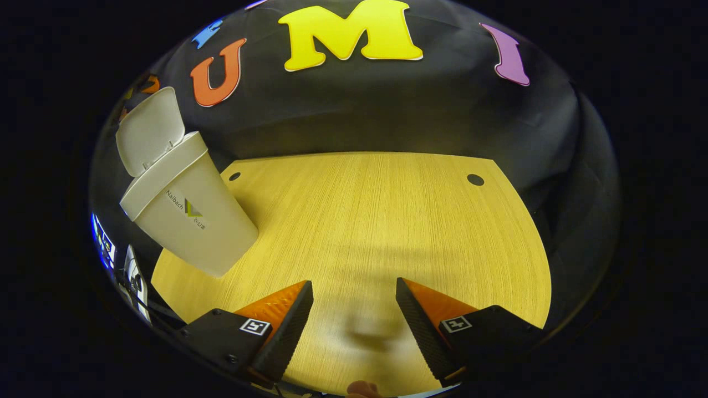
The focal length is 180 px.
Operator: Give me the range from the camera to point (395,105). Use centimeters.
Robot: 42.0 centimeters.
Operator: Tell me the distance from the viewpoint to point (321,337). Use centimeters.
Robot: 20.6 centimeters.
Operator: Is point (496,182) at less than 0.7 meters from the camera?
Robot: Yep.
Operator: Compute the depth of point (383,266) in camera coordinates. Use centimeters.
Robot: 30.6 centimeters.
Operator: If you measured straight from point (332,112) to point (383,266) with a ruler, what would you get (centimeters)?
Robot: 47.1 centimeters.
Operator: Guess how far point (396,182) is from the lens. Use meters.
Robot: 0.477 meters.
